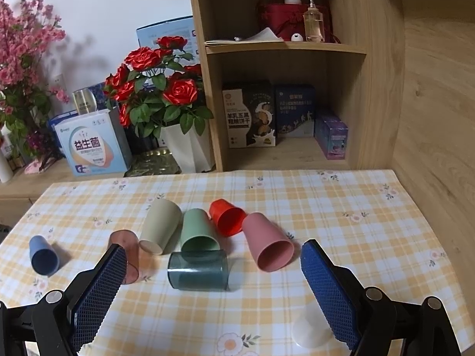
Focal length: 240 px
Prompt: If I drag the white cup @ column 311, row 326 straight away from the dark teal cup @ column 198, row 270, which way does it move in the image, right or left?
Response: Right

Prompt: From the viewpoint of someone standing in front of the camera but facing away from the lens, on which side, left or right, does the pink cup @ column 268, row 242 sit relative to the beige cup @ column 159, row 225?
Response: Right

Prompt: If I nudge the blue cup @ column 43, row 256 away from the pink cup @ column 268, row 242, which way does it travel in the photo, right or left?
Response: Left

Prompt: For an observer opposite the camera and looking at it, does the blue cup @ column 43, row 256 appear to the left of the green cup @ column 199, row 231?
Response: No

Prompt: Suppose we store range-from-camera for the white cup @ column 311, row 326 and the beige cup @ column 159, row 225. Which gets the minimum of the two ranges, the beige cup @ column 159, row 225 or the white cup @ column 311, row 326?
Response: The white cup

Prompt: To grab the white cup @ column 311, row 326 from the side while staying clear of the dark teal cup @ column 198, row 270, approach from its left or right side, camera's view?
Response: Right

